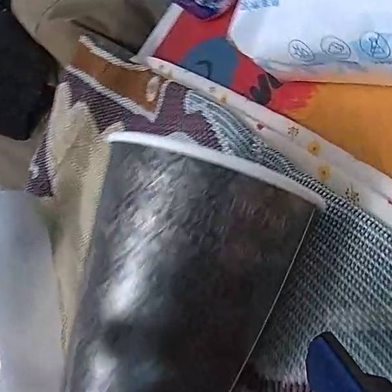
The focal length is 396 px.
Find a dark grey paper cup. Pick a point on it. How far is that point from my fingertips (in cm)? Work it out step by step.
Where the fingertips would meet: pixel (152, 333), depth: about 12.9 cm
Dark grey paper cup: pixel (181, 310), depth: about 12.0 cm
Forward = object depth - fingertip depth = 12.0 - 12.9 = -0.9 cm
Right of the fingertips: about 0.9 cm
Down from the fingertips: about -1.0 cm
Total distance = sqrt(forward^2 + right^2 + down^2) = sqrt((-0.9)^2 + 0.9^2 + (-1.0)^2) = 1.6 cm
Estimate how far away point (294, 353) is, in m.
0.14
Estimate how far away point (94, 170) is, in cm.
36.3
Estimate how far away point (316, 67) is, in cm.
16.1
